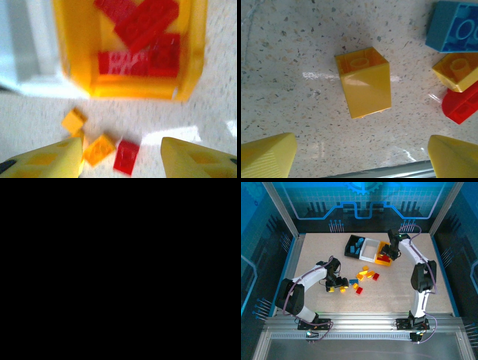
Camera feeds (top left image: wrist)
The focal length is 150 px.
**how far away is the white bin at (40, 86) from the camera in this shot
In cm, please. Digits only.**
20.2

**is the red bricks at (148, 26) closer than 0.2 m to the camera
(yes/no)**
yes

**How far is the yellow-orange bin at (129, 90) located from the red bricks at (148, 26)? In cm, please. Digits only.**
7.3

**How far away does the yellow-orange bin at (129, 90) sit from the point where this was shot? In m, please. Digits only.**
0.166

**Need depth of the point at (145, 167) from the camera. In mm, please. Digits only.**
242

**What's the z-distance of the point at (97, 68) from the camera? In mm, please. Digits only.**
186

